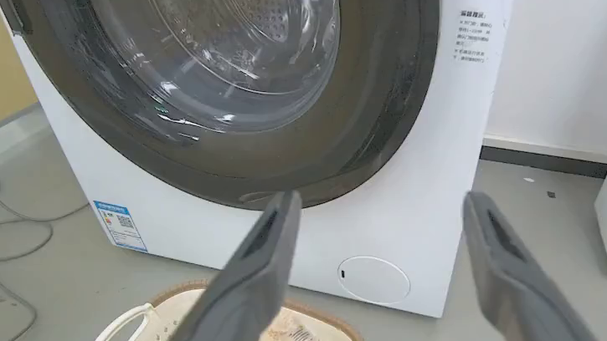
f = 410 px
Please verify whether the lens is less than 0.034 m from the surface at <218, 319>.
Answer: No
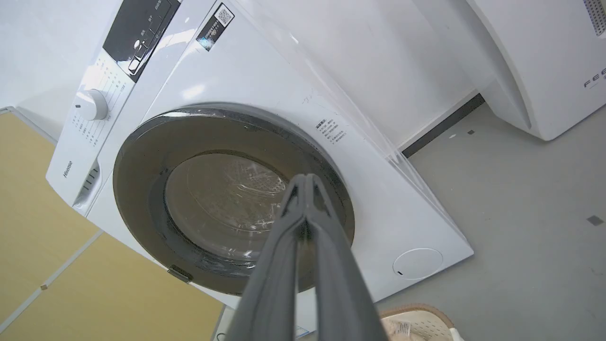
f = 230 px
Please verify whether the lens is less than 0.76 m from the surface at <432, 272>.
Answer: Yes
